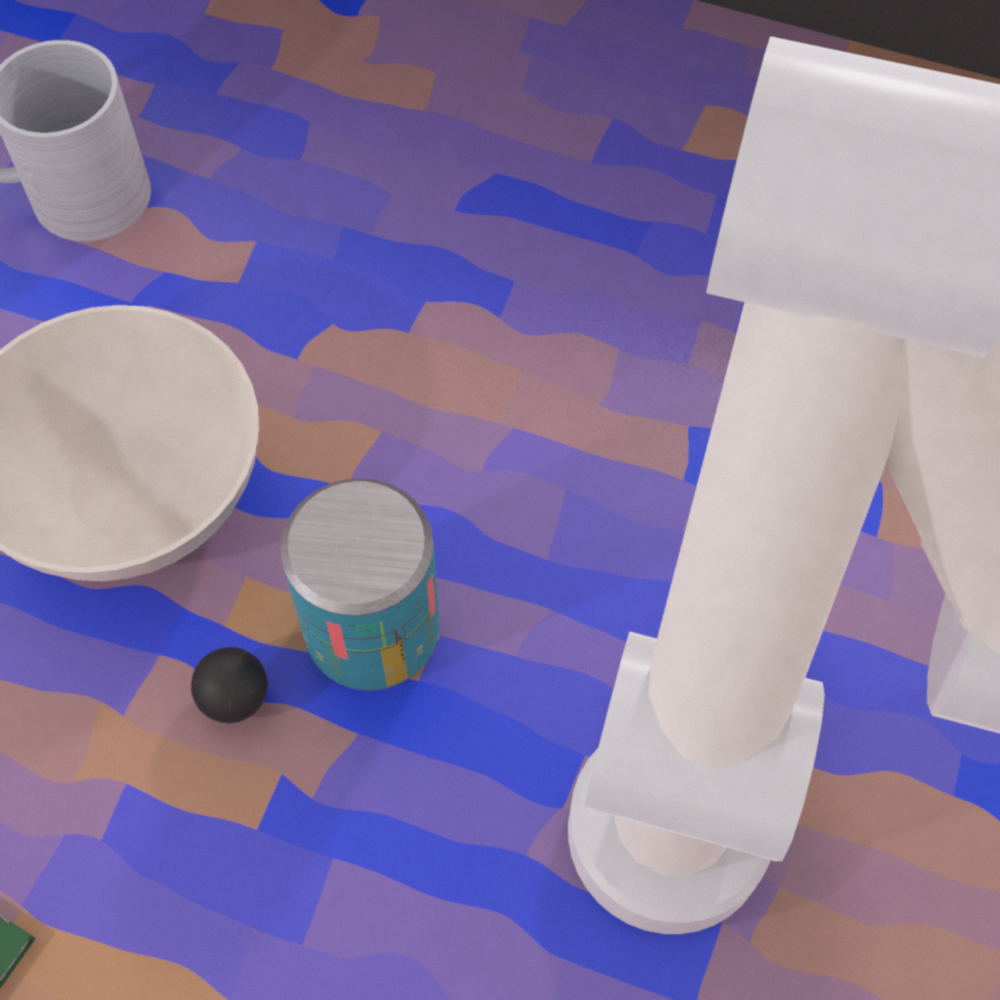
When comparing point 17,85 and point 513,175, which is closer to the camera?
point 17,85

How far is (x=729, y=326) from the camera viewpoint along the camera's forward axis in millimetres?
895

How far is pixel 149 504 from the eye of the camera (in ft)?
2.726

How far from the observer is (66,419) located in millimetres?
845

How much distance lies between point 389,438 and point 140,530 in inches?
5.99

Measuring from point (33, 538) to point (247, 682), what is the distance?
15.6cm

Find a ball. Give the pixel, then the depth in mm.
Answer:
(229, 685), 744 mm

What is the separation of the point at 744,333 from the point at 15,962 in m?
0.492

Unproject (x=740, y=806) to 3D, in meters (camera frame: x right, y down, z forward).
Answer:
(0.097, 0.123, 0.584)

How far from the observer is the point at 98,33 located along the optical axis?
1.007 m

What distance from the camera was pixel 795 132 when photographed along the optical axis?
401 millimetres

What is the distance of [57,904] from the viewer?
28.72 inches

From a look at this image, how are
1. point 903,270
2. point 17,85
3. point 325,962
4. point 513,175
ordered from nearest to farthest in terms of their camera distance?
point 903,270 → point 325,962 → point 17,85 → point 513,175

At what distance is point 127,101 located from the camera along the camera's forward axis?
978 mm

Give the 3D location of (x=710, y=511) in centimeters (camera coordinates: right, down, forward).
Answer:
(7.4, 0.4, 50.9)

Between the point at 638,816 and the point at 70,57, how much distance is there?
582mm

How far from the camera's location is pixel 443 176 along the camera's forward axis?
0.949 m

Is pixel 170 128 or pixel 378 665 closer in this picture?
pixel 378 665
